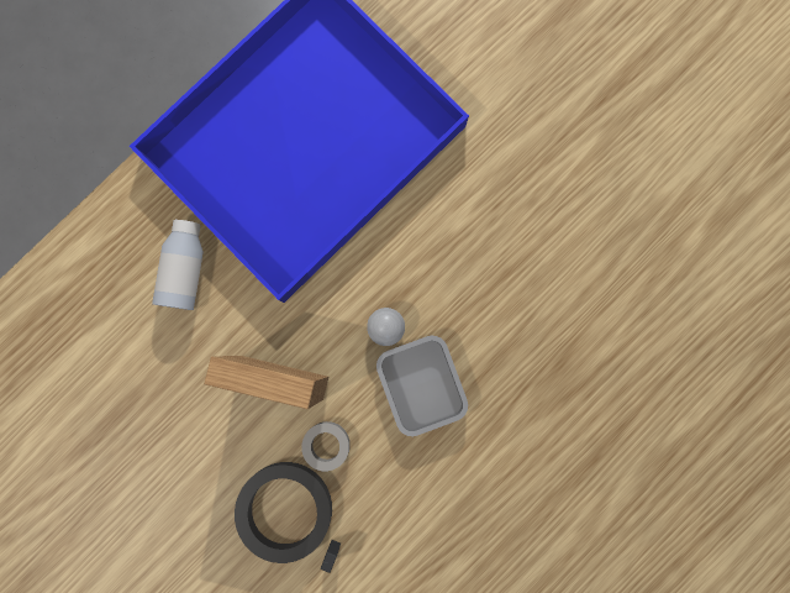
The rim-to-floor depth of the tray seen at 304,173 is 35 mm.
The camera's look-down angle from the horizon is 85 degrees.
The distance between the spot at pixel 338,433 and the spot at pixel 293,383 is 138 mm.
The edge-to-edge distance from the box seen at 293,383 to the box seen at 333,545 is 155 mm.
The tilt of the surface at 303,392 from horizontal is 1 degree.
